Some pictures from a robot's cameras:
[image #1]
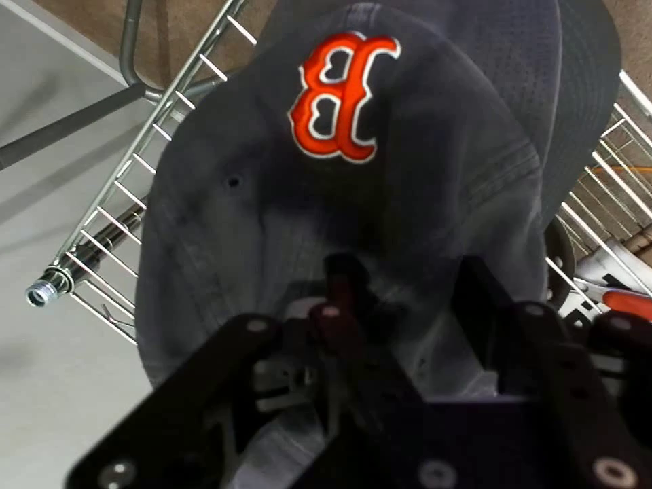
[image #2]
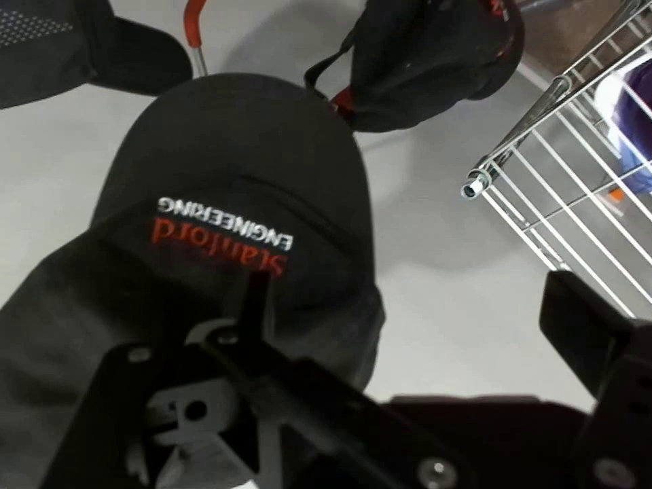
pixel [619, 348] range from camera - 12.4 centimeters
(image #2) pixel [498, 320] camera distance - 88.9 centimeters
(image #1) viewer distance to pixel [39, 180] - 92.5 centimeters
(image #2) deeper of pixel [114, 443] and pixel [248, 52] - pixel [248, 52]
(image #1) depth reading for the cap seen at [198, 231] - 17.5 centimeters
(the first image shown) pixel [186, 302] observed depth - 17.8 centimeters
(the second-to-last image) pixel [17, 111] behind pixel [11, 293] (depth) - 29.2 centimeters
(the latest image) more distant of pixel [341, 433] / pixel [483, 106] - pixel [483, 106]
